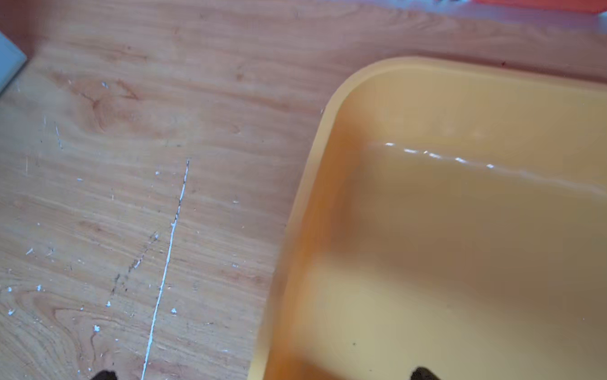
**Which is the closer of the two, point <25, 355> or point <173, 55>?
[A] point <173, 55>
[B] point <25, 355>**
B

**Which is the closer of the two, point <263, 3> or point <532, 171>?
[A] point <263, 3>
[B] point <532, 171>**
B

**Which is the closer of the two, point <152, 214> or point <191, 75>?
[A] point <191, 75>
[B] point <152, 214>**
B

